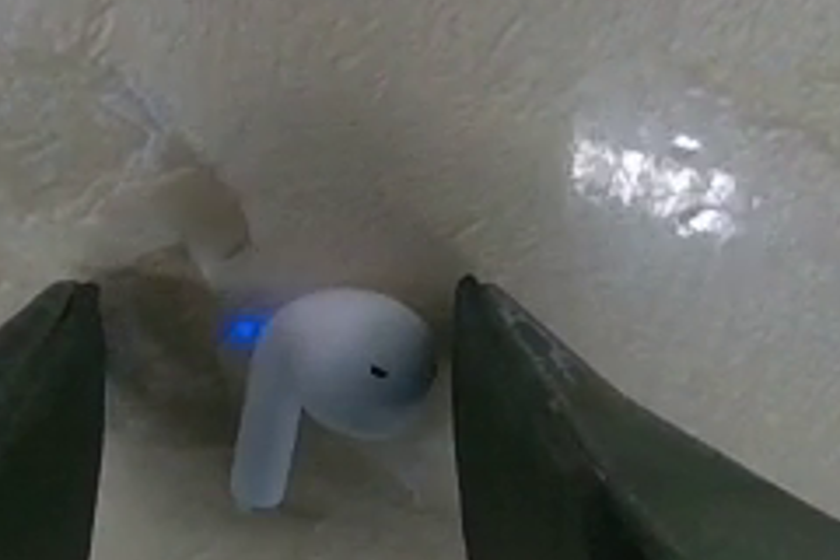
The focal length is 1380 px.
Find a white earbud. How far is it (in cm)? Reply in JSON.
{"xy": [348, 355], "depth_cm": 15.0}
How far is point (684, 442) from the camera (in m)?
0.097
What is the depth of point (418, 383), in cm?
15.2
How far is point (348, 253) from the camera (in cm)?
14.9
